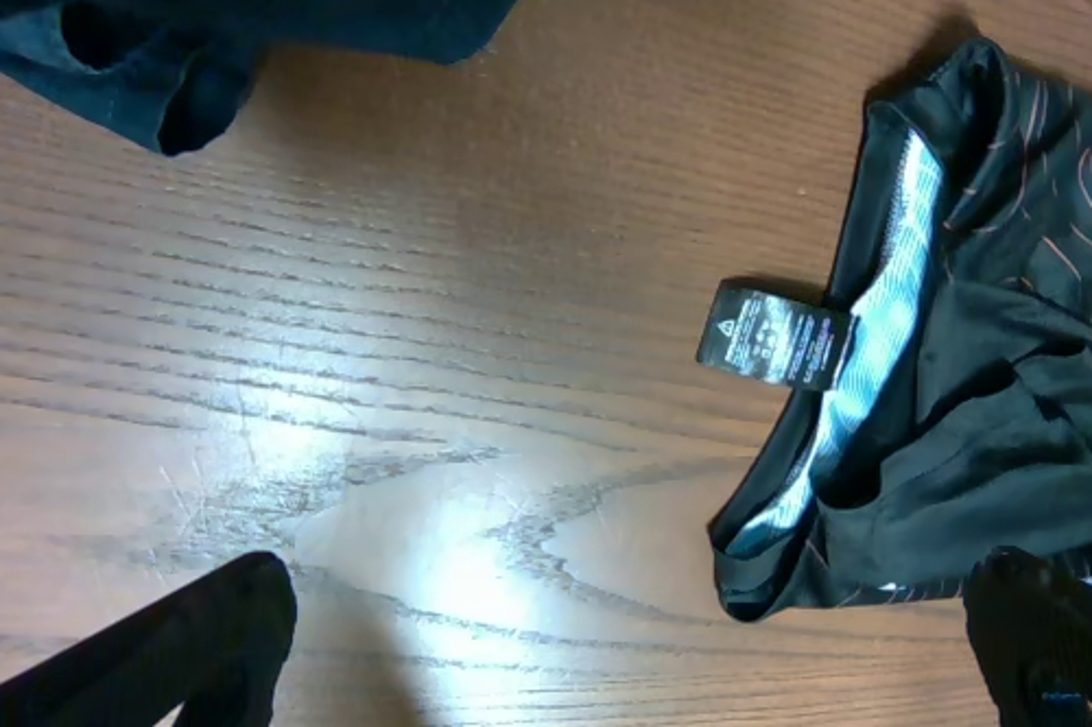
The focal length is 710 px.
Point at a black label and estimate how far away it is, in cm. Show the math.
Location: (772, 335)
Opposite edges: (762, 381), (784, 297)
Size in the image = sqrt((784 - 762)^2 + (381 - 297)^2) = 87 px
Real size: about 3.1 cm
Depth = focal length * real size / size in the image = 710 * 3.1 / 87 = 25.3 cm
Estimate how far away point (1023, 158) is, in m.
0.25
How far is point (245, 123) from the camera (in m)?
0.18
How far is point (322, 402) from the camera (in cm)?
21.1
